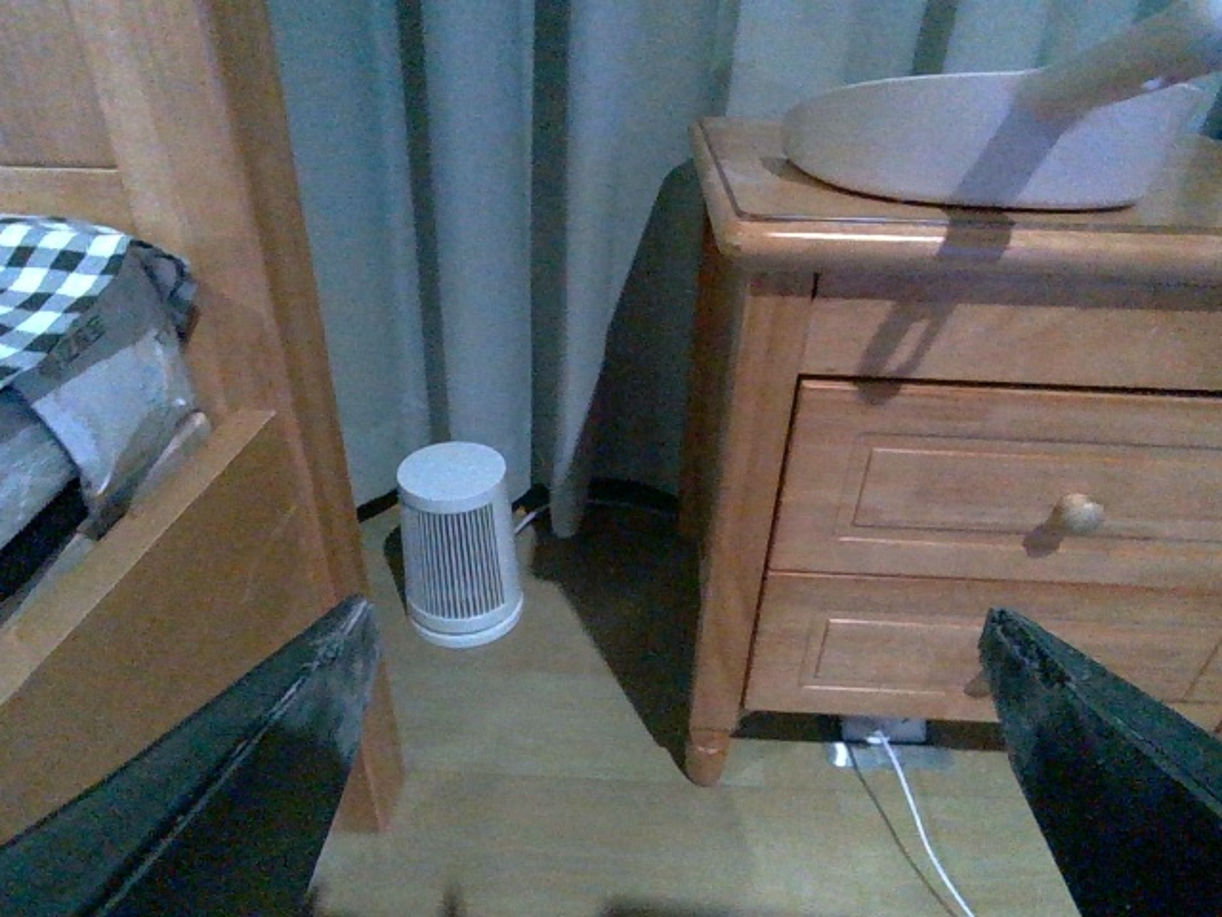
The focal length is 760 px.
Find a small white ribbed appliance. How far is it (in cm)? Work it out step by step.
Position in the image: (461, 562)
Opposite edges: (444, 444), (471, 647)
Apparent size = √((471 − 444)² + (647 − 444)²) = 205 px
Physical size ≈ 22.7 cm
Distance = focal length × physical size ÷ apparent size = 760 × 22.7 ÷ 205 = 84.2 cm
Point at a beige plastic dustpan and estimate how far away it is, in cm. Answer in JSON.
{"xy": [1075, 134], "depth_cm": 39.4}
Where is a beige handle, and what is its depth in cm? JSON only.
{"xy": [1079, 514], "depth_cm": 46.8}
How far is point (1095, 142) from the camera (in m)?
0.398
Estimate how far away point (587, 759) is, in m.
0.734
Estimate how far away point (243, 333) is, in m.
0.397
